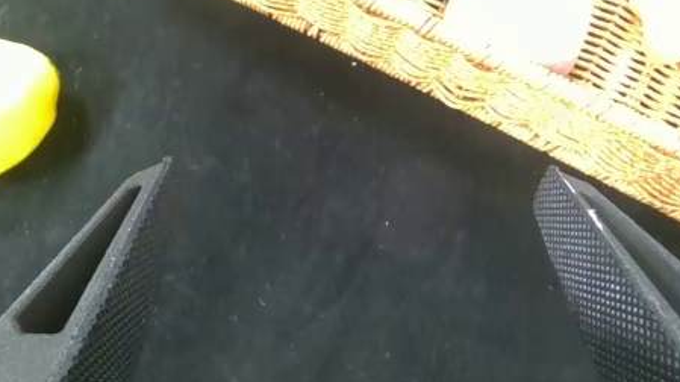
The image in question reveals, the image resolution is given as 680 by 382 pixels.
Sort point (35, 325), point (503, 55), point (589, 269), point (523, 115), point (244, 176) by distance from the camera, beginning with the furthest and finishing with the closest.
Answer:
point (244, 176), point (523, 115), point (503, 55), point (589, 269), point (35, 325)

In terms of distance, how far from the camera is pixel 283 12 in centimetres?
26.9

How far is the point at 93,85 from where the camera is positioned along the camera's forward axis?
27.4 centimetres

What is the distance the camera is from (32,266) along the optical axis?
0.840ft

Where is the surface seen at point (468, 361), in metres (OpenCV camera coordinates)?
(0.065, 0.086, 0.248)

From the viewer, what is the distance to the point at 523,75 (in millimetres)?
206

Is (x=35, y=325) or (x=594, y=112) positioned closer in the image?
(x=35, y=325)

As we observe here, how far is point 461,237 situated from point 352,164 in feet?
0.23

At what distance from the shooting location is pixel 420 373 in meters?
0.25

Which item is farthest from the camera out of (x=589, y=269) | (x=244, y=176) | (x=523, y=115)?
(x=244, y=176)

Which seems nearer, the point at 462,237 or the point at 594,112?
the point at 594,112

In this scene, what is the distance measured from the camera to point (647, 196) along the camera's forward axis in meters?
0.25

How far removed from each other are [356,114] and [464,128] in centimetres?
5.9

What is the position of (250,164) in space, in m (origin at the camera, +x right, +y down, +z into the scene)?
(-0.049, -0.014, 0.266)

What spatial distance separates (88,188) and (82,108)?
0.05 meters

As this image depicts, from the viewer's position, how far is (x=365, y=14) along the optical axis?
22.3 cm

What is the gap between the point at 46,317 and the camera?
3.24 inches

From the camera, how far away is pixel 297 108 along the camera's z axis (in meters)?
0.27

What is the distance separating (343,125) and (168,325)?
140 mm

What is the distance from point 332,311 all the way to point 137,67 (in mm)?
174

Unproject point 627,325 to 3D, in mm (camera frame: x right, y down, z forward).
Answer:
(53, 25, 91)

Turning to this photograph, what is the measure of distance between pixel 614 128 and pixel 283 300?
0.17m
